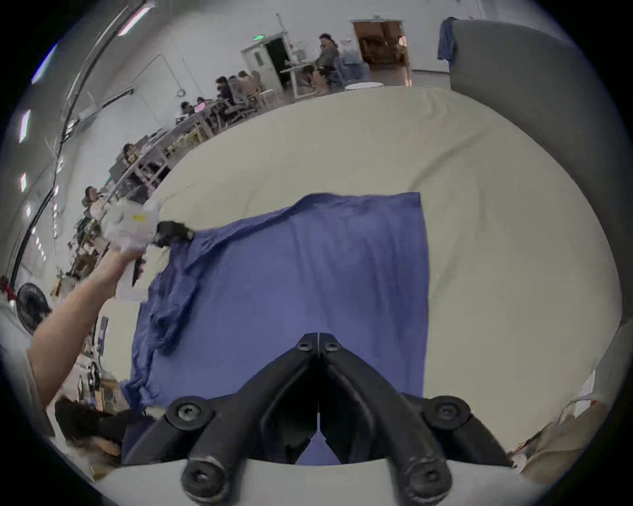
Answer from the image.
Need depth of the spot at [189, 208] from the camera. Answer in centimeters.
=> 50.3 cm
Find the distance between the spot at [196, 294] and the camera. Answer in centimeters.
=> 29.4 cm
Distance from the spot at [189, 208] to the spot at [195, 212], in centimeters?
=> 7.2 cm
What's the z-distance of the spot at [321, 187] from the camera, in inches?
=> 14.1 in
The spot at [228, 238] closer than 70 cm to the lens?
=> yes
